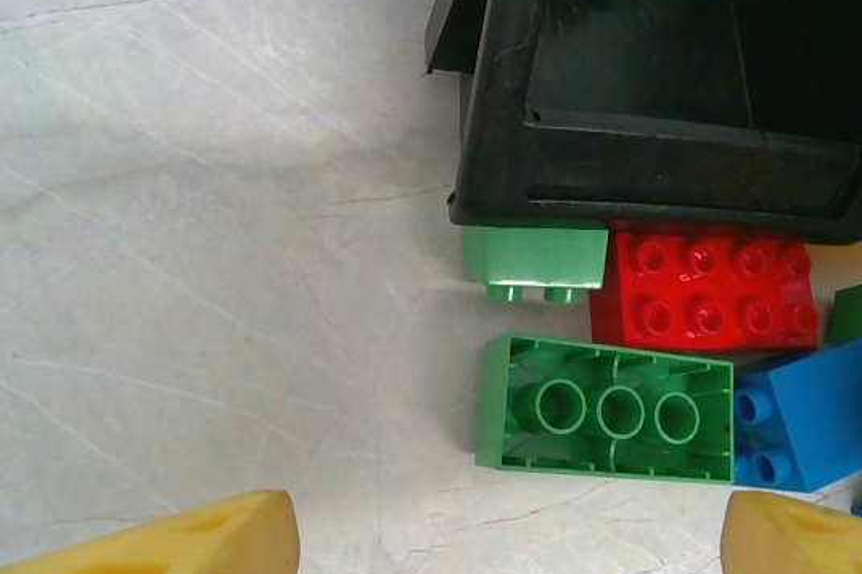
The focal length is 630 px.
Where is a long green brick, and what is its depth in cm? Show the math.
Position in the image: (608, 412)
Opposite edges: (481, 399), (732, 415)
Apparent size = sqrt((732 - 481)^2 + (415 - 399)^2) = 252 px
True size: about 6.5 cm
Depth = focal length * true size / apparent size = 630 * 6.5 / 252 = 16.2 cm
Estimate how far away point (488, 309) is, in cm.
17.2
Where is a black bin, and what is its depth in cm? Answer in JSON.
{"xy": [676, 174], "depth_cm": 14.8}
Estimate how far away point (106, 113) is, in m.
0.15
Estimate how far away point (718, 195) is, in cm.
15.5
